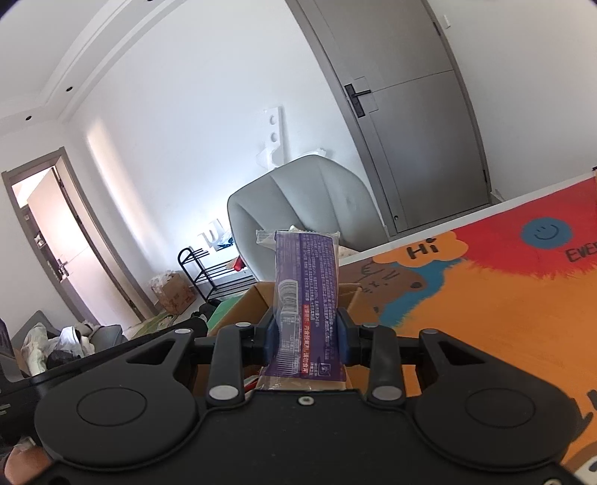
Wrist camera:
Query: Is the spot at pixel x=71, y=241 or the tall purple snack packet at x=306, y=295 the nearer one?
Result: The tall purple snack packet at x=306, y=295
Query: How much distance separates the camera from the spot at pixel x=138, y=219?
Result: 2.29 meters
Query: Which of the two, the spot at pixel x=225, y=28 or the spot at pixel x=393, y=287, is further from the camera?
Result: The spot at pixel x=225, y=28
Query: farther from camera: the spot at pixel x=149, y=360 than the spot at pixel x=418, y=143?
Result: No
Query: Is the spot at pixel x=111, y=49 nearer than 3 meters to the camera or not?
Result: Yes
